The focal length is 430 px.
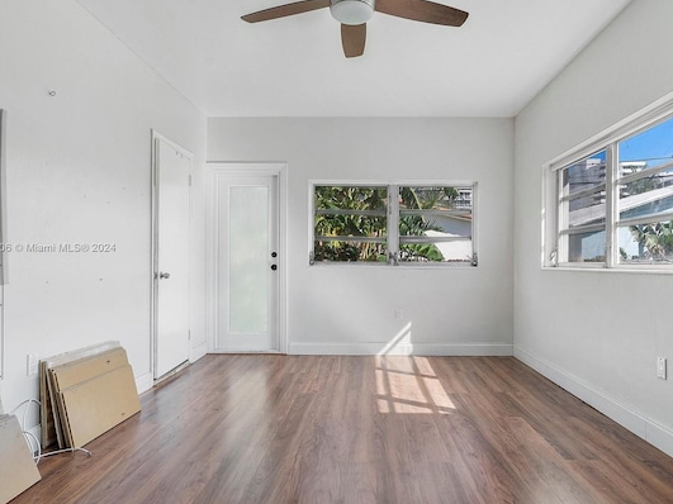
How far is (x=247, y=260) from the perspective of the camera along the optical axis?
4.93m

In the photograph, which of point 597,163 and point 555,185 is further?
point 555,185

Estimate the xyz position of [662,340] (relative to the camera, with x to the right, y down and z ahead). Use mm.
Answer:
(1846, 499, 2325)

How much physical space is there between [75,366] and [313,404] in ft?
5.13

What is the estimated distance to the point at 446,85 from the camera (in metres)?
3.85

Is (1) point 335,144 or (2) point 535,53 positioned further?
(1) point 335,144

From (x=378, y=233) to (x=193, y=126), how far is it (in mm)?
2303

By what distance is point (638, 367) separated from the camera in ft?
8.31

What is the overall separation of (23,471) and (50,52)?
7.36 feet

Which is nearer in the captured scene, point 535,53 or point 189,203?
point 535,53

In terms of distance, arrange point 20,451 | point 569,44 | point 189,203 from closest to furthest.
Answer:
point 20,451 < point 569,44 < point 189,203

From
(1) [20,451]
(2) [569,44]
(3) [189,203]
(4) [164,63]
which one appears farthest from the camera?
(3) [189,203]

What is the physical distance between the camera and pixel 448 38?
3017 mm

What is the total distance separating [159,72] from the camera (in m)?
3.78

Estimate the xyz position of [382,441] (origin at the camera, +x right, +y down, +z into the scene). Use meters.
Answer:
(0.27, 1.12, 2.52)

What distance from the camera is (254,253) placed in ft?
16.2

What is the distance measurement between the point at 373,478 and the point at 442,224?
3266 mm

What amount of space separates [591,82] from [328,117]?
8.74 feet

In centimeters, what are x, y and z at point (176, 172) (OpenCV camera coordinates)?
(-153, -76, 419)

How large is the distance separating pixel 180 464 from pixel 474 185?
3928 mm

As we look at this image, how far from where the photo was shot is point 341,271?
4826 mm

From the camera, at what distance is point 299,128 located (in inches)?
191

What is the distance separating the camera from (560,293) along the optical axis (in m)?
3.58
